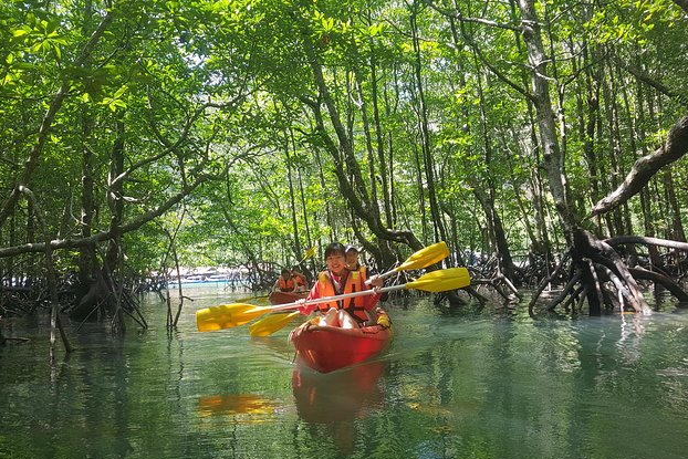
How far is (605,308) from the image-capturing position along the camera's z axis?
27.3ft

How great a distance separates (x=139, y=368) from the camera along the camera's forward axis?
609 centimetres

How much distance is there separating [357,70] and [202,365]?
5.63m

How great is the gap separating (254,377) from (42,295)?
972 cm

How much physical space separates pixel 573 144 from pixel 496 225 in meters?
3.41

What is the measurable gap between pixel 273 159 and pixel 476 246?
11.5 meters

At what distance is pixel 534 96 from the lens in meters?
7.89

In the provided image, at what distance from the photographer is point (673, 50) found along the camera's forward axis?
11.3 metres

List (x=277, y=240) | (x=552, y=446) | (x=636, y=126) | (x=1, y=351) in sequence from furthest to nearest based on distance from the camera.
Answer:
(x=277, y=240), (x=636, y=126), (x=1, y=351), (x=552, y=446)

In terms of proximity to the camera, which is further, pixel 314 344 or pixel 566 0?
pixel 566 0

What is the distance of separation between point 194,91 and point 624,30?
6.67 metres

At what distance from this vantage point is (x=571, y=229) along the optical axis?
8.17 metres

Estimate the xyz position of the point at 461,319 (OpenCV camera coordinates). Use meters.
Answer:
(2.12, 1.61, 9.31)

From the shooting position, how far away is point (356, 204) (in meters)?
11.0

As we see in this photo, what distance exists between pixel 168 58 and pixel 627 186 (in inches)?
303

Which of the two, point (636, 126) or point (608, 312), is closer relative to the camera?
point (608, 312)

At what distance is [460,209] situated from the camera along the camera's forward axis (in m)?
24.2

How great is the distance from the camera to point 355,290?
6.24 meters

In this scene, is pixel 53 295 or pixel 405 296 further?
pixel 405 296

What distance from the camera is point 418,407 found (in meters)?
3.86

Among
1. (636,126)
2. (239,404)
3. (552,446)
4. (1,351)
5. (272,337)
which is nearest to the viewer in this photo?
(552,446)

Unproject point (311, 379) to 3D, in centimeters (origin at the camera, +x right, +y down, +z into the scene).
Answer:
(-32, 147, 509)

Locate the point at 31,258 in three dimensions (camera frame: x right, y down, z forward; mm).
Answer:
(-7302, 671, 12204)
